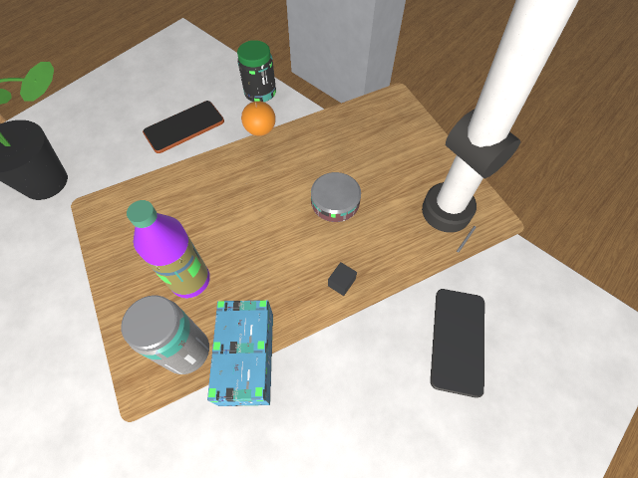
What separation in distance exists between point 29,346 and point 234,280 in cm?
30.8

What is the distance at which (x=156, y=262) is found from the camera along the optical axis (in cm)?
50.6

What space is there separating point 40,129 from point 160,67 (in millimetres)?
313

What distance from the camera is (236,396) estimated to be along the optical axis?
1.604 ft

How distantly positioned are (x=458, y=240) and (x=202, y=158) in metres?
0.48

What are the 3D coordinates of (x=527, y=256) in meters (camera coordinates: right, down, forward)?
(0.341, 0.028, 0.655)

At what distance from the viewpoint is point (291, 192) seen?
2.344 feet

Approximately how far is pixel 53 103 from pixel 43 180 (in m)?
0.25

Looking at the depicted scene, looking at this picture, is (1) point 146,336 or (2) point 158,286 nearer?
(1) point 146,336

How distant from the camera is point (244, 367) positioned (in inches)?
19.88

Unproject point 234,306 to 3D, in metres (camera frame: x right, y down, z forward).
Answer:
(-0.114, 0.091, 0.544)

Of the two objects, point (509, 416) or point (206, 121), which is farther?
point (206, 121)

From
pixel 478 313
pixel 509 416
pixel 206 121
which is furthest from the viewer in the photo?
pixel 206 121

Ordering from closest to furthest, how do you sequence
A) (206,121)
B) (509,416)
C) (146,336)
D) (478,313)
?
(146,336) < (509,416) < (478,313) < (206,121)

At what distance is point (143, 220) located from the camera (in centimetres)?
45.3

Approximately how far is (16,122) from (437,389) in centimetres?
78.2

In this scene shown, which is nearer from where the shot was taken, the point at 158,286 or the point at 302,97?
the point at 158,286

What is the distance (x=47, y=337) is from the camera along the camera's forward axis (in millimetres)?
593

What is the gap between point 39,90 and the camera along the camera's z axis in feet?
1.62

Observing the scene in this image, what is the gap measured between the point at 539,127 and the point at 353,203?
1.76m

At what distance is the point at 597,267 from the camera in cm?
163.4

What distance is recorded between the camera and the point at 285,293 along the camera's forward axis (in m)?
0.62

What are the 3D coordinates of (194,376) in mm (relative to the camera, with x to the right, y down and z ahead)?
(-175, 195, 565)
